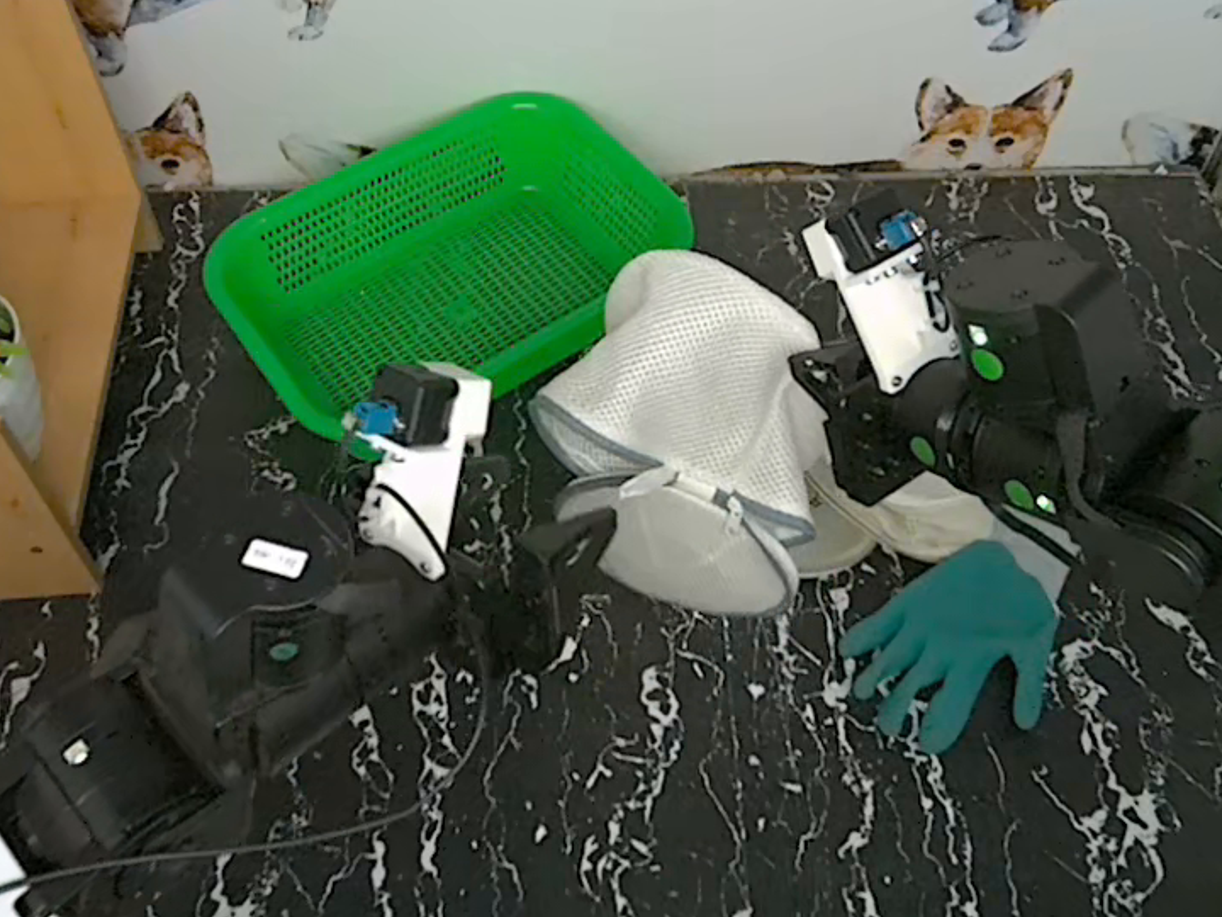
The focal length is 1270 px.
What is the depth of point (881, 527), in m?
0.976
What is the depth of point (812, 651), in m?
0.932
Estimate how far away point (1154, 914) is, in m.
0.819
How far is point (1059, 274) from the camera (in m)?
0.520
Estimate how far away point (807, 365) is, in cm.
69.6
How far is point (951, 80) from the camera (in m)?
1.199
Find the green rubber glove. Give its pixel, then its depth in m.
(978, 605), 0.945 m
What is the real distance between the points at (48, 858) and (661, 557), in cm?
40.8
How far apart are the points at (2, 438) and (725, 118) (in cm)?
71.3
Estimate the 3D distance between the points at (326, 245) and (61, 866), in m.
0.720
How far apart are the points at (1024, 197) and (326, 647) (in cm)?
93.8
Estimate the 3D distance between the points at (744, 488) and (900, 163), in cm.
63.9
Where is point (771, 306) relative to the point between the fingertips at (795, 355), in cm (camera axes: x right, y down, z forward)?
-1.6, -2.8, -1.6
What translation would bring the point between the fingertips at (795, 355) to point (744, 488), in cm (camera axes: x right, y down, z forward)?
-2.7, 7.8, 1.7
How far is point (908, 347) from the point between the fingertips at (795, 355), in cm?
10.8
